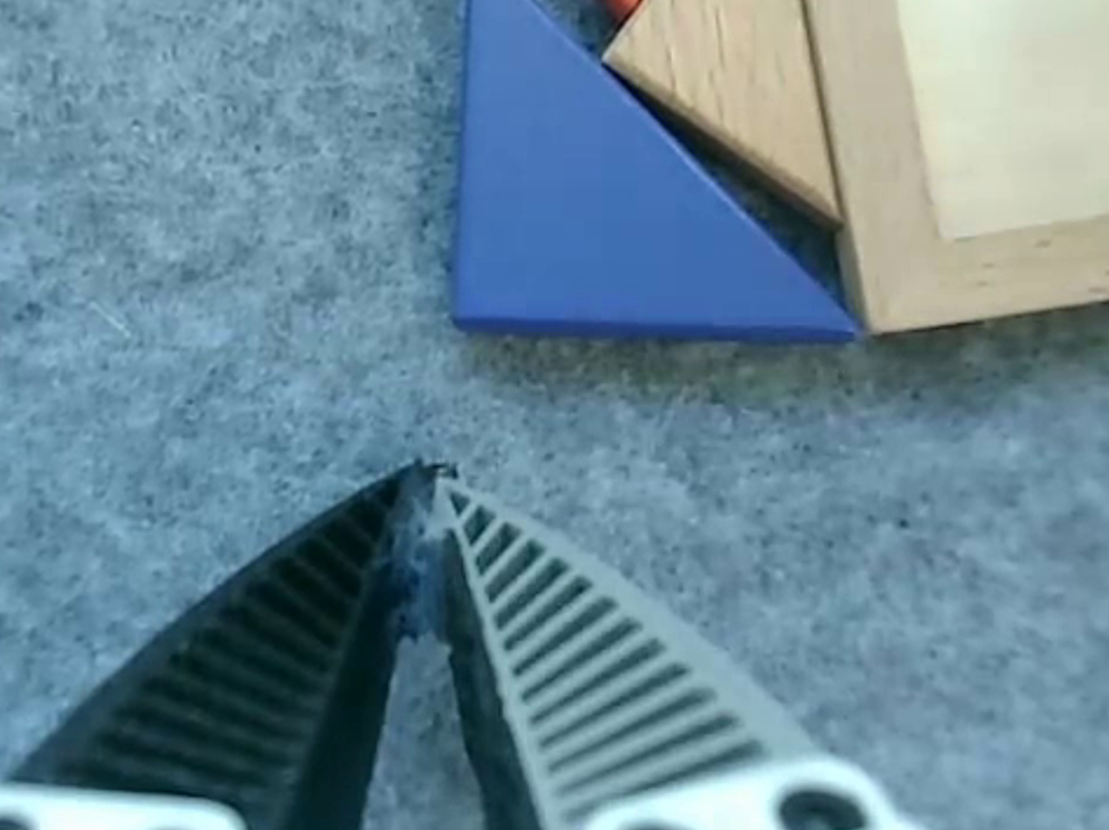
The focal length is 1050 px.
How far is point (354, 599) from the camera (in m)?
0.10
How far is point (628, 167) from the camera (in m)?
0.12
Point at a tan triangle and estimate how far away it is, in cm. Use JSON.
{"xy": [714, 45], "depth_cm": 12.0}
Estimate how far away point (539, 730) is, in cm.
8.4
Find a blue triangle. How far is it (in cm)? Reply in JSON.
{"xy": [595, 232], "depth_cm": 12.0}
